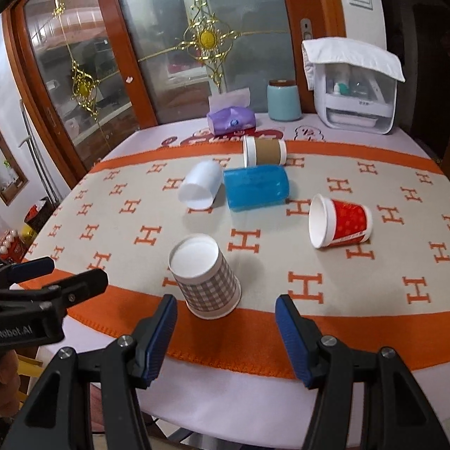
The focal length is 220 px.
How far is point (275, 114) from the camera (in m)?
0.590
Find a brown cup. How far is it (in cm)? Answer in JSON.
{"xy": [265, 150], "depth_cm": 38.7}
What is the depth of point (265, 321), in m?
0.234
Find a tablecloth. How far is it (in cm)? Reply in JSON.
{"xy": [401, 247], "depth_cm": 25.1}
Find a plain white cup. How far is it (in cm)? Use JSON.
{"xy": [200, 186], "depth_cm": 33.7}
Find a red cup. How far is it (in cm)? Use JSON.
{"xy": [340, 222], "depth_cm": 23.6}
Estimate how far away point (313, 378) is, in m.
0.063
